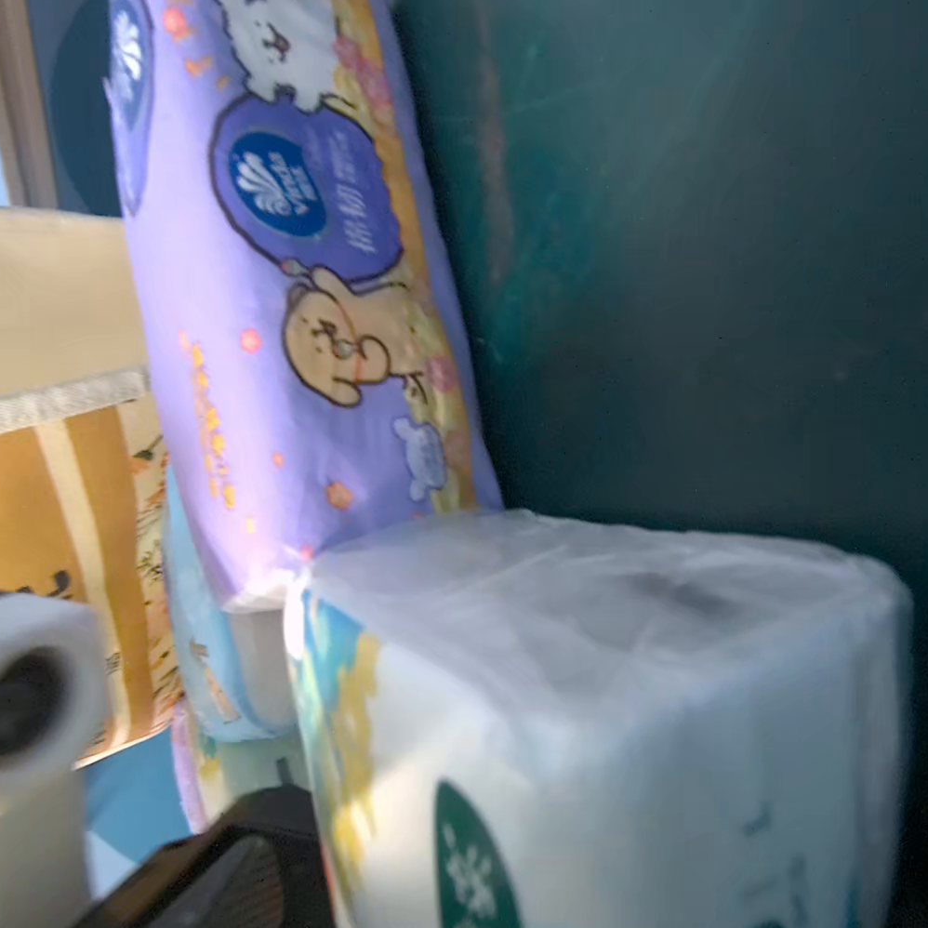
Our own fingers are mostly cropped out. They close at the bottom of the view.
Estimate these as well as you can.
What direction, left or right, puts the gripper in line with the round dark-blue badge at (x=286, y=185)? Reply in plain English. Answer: With respect to the fingers, the round dark-blue badge at (x=286, y=185) is located on the left.
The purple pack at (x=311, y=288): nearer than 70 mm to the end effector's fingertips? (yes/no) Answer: No
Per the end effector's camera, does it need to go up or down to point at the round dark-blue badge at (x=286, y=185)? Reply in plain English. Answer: In my own camera frame, to point at the round dark-blue badge at (x=286, y=185) I have to go up.
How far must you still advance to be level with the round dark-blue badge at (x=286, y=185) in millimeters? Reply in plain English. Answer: The remaining forward travel before the fingers are even with the round dark-blue badge at (x=286, y=185) is 79 mm.
